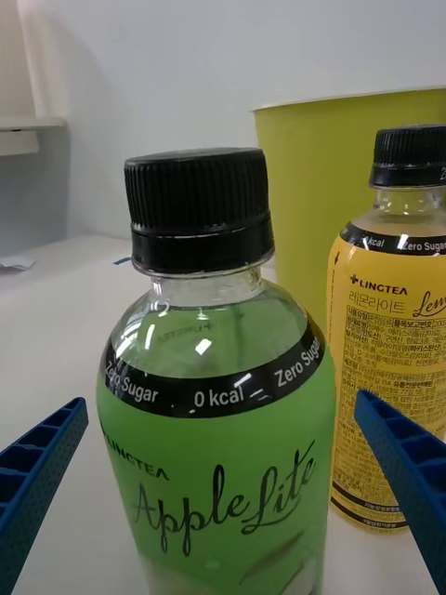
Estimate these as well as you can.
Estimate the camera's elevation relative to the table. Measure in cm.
21.3 centimetres

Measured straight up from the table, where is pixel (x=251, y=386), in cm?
16.6 centimetres

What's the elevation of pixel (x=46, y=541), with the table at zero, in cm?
0.0 centimetres

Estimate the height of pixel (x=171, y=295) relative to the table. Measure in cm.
18.0 centimetres

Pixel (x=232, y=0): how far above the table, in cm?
35.8 centimetres

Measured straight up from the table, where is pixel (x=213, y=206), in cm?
19.9 centimetres

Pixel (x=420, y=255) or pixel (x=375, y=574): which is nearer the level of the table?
pixel (x=375, y=574)

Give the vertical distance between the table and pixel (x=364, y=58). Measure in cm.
26.9 centimetres

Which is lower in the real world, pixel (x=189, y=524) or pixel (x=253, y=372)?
pixel (x=189, y=524)

